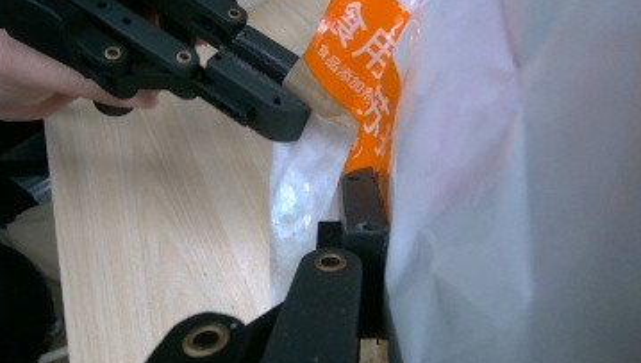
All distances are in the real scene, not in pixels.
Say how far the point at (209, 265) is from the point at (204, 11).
5 inches
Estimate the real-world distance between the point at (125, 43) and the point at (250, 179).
4 inches
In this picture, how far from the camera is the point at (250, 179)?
9 inches
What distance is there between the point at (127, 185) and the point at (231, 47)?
6 inches
